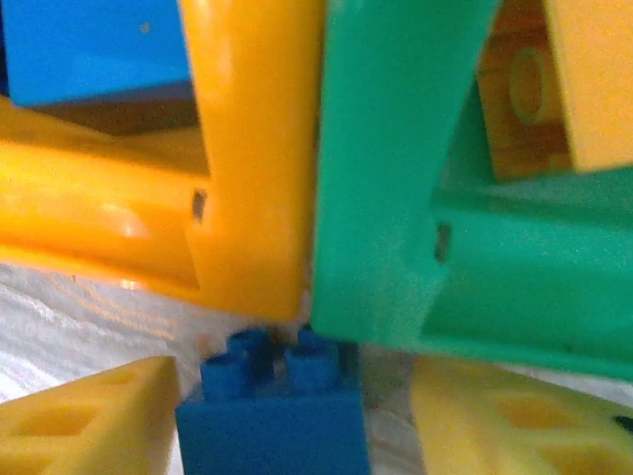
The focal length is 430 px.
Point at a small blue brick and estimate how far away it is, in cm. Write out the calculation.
Pixel: (270, 427)
Opposite edges: (186, 401), (361, 401)
Apparent span = 361 - 186 = 175 px
Actual span ≈ 2.9 cm
Distance from the camera = focal length × actual span / apparent span = 430 × 2.9 / 175 = 7.1 cm
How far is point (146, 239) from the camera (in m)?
0.06
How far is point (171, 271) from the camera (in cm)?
6.6
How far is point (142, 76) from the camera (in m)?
0.07
